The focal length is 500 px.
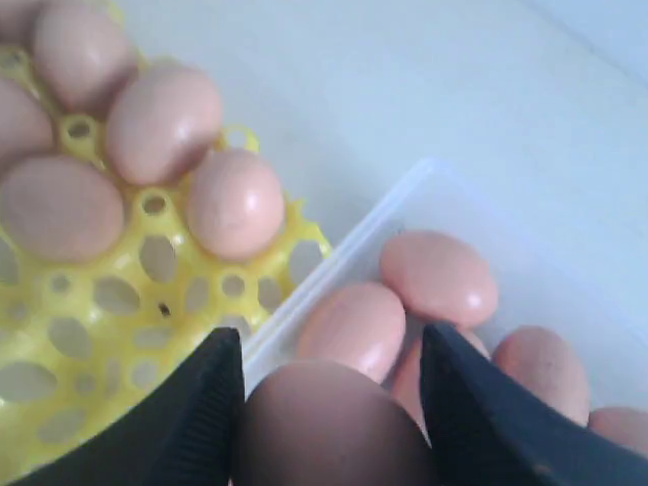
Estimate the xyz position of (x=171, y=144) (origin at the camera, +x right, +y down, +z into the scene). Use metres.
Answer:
(-0.064, -0.041, 0.210)

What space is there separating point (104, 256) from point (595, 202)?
0.273 meters

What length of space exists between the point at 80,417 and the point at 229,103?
0.583ft

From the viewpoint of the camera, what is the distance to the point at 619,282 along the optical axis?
29.2 centimetres

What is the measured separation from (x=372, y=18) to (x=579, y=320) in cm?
22.0

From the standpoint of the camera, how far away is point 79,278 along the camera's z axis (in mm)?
204

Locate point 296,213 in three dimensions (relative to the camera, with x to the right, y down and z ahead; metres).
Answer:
(-0.013, -0.014, 0.231)

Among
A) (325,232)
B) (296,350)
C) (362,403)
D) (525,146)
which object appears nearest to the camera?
(362,403)

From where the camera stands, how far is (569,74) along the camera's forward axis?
1.088 ft

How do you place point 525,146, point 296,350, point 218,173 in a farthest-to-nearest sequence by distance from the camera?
1. point 525,146
2. point 296,350
3. point 218,173

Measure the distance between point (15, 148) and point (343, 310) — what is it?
152 millimetres

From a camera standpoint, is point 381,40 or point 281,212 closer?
point 281,212

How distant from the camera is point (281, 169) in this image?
284 millimetres

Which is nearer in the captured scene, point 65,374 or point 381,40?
point 65,374

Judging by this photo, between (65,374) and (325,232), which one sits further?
(325,232)

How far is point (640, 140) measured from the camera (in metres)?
0.324

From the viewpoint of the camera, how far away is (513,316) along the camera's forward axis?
0.908 ft

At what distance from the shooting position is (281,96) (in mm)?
297

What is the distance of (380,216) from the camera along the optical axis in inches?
11.16

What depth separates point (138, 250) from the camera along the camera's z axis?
0.214 meters

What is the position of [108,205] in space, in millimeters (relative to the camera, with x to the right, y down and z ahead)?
(-89, -16, 209)

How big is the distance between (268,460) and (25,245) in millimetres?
151

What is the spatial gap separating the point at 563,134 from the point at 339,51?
5.91 inches
